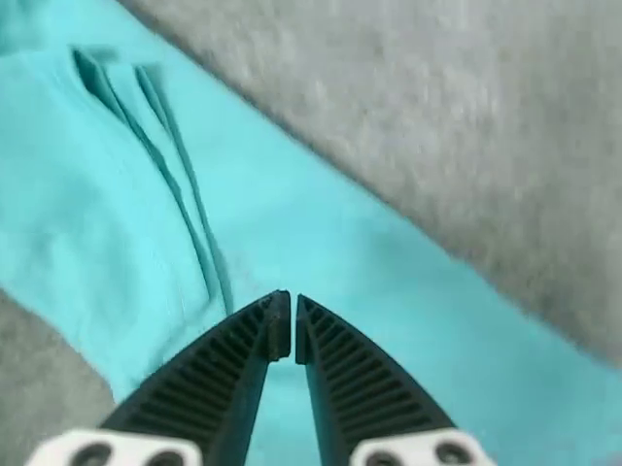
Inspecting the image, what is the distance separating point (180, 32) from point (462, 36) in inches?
4.46

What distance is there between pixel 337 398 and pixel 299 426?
124 millimetres

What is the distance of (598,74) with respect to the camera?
0.612 feet

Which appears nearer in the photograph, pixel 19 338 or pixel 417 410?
pixel 417 410

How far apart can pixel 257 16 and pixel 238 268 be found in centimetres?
10.3

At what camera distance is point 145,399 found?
86 millimetres

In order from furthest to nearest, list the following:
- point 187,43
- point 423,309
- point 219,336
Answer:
point 423,309 > point 187,43 > point 219,336

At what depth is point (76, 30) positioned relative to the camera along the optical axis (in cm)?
16.9

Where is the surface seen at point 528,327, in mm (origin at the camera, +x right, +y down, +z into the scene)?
(95, 43, 202)

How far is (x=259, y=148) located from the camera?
18.1cm

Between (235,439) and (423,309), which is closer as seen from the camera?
(235,439)

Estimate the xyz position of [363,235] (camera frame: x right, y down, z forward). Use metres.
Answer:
(0.019, 0.001, 0.190)

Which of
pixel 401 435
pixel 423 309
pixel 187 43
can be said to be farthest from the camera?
pixel 423 309

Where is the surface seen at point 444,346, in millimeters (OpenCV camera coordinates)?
(56, 51, 199)

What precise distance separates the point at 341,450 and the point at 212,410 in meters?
0.026

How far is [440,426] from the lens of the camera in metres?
0.081

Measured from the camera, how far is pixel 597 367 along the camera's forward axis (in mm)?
208

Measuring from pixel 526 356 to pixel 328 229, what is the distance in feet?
0.361

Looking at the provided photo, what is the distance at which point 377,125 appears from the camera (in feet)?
0.601

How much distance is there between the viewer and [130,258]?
18.5 cm

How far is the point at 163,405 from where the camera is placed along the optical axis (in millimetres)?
85

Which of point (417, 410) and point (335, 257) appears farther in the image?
point (335, 257)

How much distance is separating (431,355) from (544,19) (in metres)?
0.151
